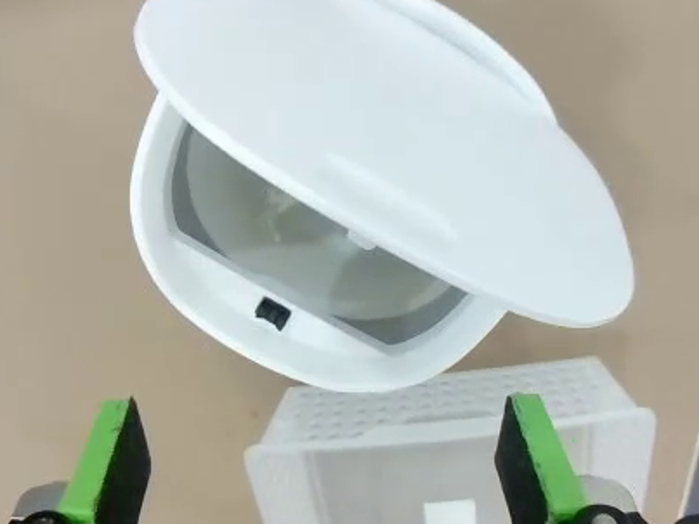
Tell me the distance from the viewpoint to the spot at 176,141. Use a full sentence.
Judging by eye, the spot at 176,141 is 200mm from the camera.
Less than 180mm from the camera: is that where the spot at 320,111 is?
yes
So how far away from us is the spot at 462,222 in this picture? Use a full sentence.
Along the camera's viewing axis, the spot at 462,222 is 99mm out.
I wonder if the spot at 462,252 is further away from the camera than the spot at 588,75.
no
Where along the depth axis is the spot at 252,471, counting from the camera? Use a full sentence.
The spot at 252,471 appears at a camera distance of 313mm.
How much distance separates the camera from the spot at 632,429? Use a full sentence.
Measured from the camera, the spot at 632,429 is 290mm away.
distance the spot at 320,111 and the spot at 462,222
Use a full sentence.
The distance separating the spot at 320,111 and the spot at 462,222 is roughly 29mm.
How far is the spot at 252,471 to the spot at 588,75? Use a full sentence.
The segment joining the spot at 252,471 and the spot at 588,75 has a length of 268mm.
